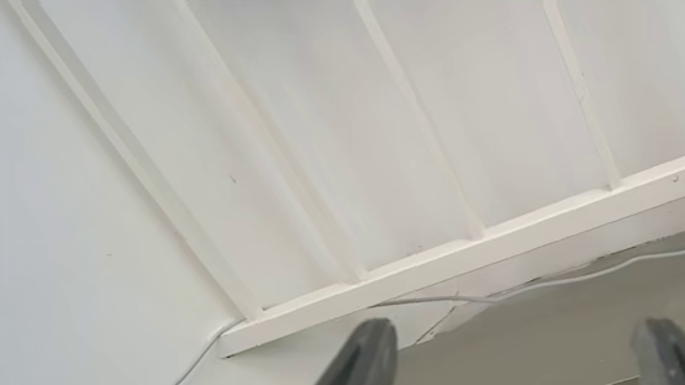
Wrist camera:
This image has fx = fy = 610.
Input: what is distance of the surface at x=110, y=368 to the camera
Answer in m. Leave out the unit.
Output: 0.928
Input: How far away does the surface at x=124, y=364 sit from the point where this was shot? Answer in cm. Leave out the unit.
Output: 93.5
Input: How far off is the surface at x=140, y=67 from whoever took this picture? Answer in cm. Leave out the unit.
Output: 93.5
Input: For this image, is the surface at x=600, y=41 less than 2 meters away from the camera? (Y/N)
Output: Y
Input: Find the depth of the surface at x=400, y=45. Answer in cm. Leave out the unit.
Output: 97.4
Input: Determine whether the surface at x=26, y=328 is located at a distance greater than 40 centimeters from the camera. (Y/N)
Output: Y
